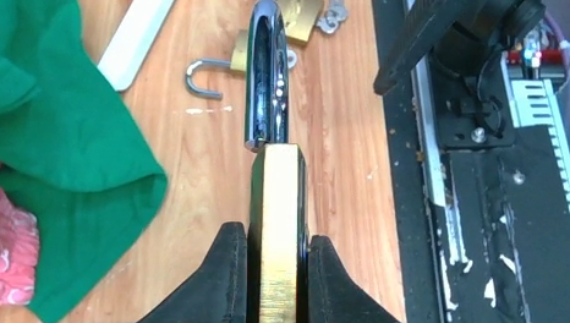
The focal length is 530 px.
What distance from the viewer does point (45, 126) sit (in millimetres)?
424

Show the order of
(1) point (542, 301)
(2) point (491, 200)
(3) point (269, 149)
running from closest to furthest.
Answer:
(3) point (269, 149) → (1) point (542, 301) → (2) point (491, 200)

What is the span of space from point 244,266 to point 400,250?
353mm

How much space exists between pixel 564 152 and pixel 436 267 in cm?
16.3

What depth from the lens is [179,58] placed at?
1.733 ft

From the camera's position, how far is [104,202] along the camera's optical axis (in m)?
0.46

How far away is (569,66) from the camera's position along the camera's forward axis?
0.51 metres

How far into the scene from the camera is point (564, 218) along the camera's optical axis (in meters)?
0.45

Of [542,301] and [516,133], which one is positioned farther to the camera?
[516,133]

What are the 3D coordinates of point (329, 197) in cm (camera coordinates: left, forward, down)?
(-3.9, 46.2, 3.2)

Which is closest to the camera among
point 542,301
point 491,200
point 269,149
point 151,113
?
point 269,149

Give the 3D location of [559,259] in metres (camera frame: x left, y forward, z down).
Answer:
(-0.228, 0.432, 0.082)

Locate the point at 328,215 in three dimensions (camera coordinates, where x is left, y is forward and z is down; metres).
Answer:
(-0.037, 0.455, 0.047)

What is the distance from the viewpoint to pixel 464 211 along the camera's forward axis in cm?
45.5

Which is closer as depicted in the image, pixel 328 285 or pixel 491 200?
pixel 328 285

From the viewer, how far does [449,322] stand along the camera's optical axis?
417 mm

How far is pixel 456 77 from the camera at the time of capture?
0.50 m

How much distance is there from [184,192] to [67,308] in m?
0.13

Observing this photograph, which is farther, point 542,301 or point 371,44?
point 371,44

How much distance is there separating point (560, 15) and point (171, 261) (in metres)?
0.45

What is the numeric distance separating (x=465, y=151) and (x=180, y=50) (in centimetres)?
29.1

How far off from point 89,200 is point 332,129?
0.23 metres

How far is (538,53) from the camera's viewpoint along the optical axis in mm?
522
